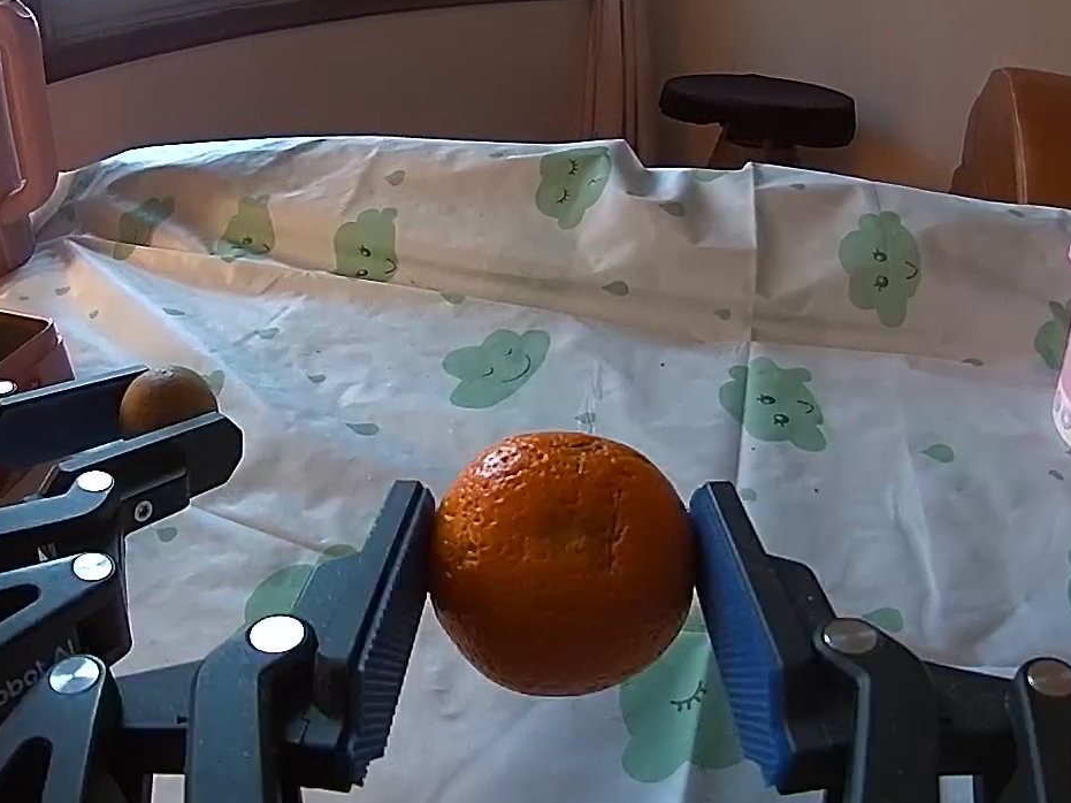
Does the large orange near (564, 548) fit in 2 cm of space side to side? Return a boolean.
False
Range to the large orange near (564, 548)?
3.9 in.
